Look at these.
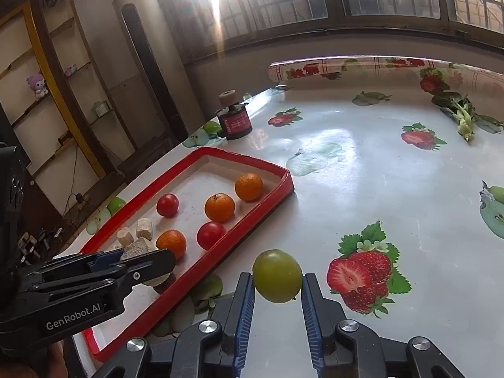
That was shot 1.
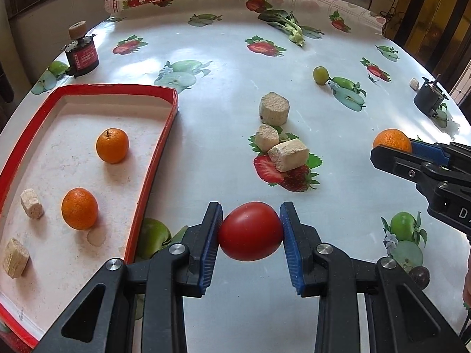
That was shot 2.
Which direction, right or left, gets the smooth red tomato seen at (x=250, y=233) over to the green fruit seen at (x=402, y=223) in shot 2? right
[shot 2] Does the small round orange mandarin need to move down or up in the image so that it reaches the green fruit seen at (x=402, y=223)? down
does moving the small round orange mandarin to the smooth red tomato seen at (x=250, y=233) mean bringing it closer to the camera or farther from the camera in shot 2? closer
